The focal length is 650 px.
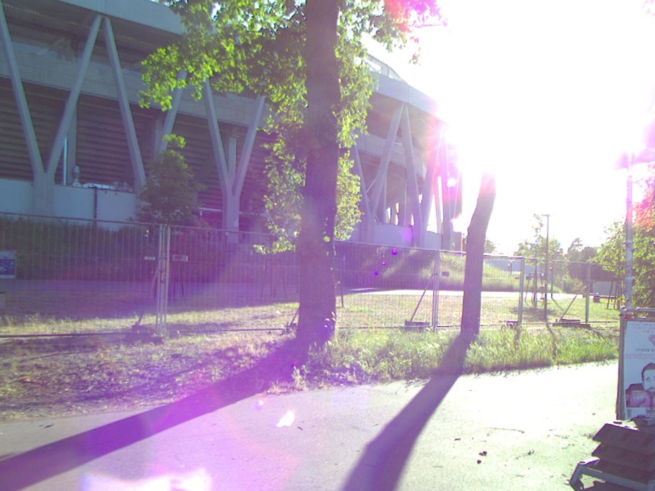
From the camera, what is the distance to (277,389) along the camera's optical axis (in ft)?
24.7

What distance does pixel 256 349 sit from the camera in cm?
938

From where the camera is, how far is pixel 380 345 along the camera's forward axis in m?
10.4

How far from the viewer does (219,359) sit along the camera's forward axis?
8858 millimetres

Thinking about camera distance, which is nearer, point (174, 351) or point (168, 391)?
point (168, 391)

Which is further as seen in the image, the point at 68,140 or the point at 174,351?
the point at 68,140

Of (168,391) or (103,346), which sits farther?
(103,346)

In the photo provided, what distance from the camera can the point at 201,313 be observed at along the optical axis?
18.1 meters

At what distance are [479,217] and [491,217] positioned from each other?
0.25 m

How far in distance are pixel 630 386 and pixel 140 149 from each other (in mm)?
66594

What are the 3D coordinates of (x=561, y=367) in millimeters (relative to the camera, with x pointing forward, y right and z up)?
(10361, 3781, -1895)

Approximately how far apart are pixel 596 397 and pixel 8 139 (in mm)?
65537

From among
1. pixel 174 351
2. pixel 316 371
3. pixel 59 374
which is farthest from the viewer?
pixel 174 351

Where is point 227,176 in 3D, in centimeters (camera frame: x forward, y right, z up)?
(5995, -897, 598)

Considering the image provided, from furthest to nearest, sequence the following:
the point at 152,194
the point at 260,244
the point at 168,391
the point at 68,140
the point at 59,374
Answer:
the point at 68,140 > the point at 152,194 > the point at 260,244 > the point at 59,374 > the point at 168,391

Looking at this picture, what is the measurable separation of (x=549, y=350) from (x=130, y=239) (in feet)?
139

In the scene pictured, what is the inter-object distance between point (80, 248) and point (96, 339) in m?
36.0

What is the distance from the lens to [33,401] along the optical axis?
6400 mm

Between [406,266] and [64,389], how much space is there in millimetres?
55829

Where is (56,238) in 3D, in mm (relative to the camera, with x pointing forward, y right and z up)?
(45920, -18598, 402)

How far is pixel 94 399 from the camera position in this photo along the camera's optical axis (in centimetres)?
665

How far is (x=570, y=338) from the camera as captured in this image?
13966 millimetres

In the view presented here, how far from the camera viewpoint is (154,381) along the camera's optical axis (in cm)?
750
